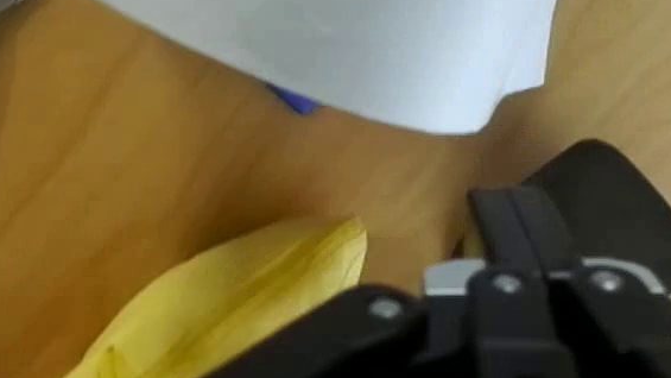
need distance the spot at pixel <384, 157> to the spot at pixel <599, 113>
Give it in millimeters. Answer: 113 mm.
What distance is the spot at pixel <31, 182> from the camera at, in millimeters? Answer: 404 mm.
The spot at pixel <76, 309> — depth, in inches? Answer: 16.5 in.
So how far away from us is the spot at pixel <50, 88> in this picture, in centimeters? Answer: 39.6 cm.
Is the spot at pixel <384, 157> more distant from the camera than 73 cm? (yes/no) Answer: No.
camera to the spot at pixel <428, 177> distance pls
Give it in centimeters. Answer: 43.2 cm.
